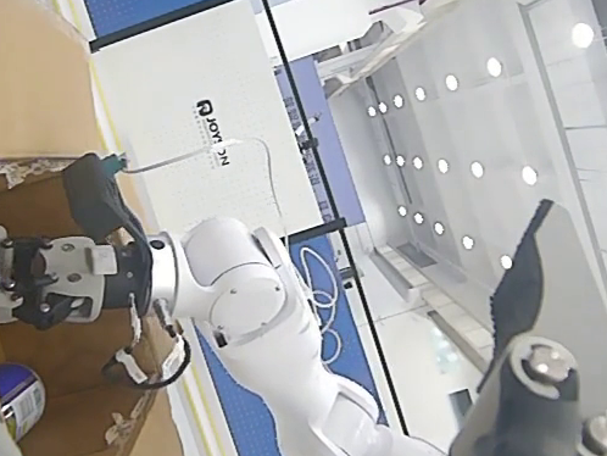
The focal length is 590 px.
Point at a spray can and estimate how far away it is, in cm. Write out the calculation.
Position in the image: (22, 395)
Edges: (14, 363), (28, 430)
Apparent size = √((28 - 14)² + (430 - 363)²) = 68 px
True size ≈ 5.5 cm
Depth = focal length · true size / apparent size = 590 · 5.5 / 68 = 47.7 cm
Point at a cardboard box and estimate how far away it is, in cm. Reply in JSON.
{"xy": [1, 68], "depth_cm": 36.8}
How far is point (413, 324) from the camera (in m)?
6.60
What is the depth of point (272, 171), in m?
3.22
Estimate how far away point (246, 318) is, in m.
0.53
